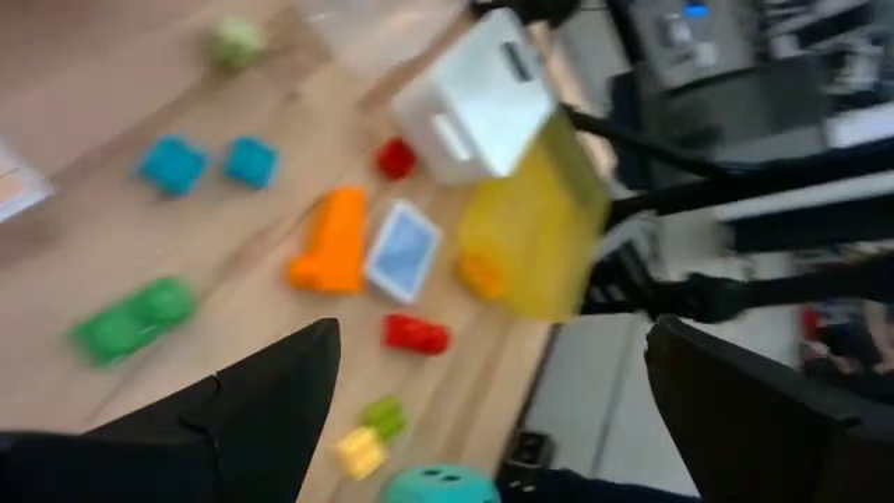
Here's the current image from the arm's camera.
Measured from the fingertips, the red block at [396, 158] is 377 millimeters away.
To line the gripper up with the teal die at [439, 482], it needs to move 21 millimeters to the left.
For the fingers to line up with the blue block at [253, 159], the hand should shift 166 millimeters to the left.
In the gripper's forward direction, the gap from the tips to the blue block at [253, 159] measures 262 millimeters.
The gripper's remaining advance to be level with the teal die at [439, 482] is 208 millimeters.
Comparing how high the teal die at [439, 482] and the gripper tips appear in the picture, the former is lower.
